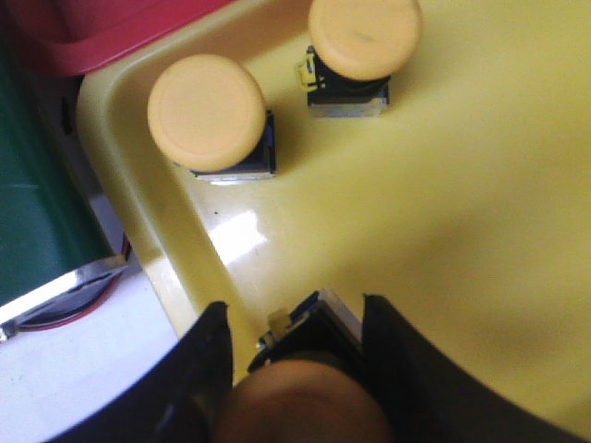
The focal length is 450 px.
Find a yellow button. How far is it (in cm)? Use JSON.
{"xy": [206, 103], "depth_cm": 14.7}
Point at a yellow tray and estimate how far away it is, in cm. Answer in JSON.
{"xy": [444, 205], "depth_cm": 22.1}
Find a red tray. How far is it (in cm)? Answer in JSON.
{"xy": [60, 37], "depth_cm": 20.8}
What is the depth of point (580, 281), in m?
0.219
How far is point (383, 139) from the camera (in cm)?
22.2
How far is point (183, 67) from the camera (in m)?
0.148
